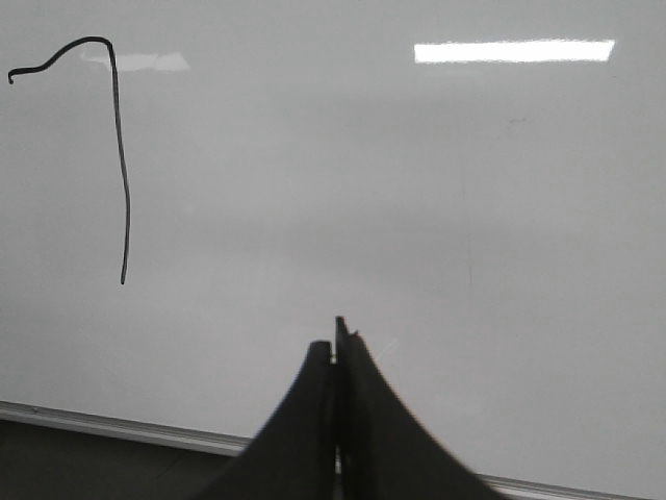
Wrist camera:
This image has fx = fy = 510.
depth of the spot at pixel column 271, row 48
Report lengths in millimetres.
316 millimetres or so.
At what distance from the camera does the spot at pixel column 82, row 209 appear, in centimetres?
Roughly 38.5 centimetres from the viewpoint.
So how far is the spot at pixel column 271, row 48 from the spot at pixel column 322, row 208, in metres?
Close to 0.104 metres.
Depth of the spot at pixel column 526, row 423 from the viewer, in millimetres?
Depth: 336 millimetres.
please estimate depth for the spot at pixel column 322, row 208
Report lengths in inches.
Depth: 13.1 inches.
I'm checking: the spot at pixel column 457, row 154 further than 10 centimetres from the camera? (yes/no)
Yes
